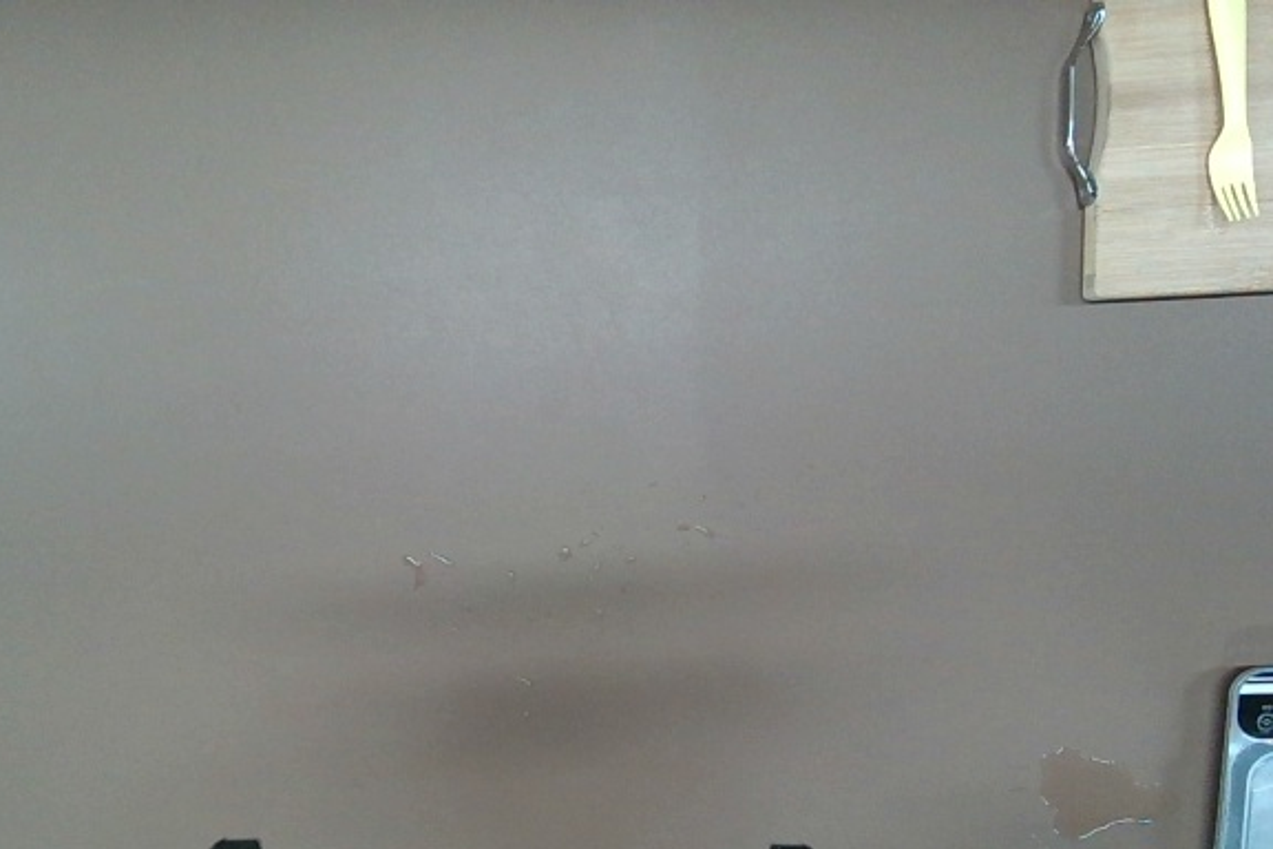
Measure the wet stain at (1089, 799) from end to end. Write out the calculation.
True size ≈ 8.7 cm
Opposite edges: (1041, 784), (1152, 819)
Size in the image = √((1152 - 1041)² + (819 - 784)²) = 116 px
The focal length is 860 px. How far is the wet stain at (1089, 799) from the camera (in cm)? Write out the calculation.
Distance from the camera = focal length × true size / size in the image = 860 × 8.7 / 116 = 64.5 cm
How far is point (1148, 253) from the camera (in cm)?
54.5
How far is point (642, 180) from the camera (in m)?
0.554
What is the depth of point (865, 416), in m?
0.577
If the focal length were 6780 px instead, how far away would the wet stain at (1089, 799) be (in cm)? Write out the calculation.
Distance from the camera = focal length × true size / size in the image = 6780 × 8.7 / 116 = 508.5 cm
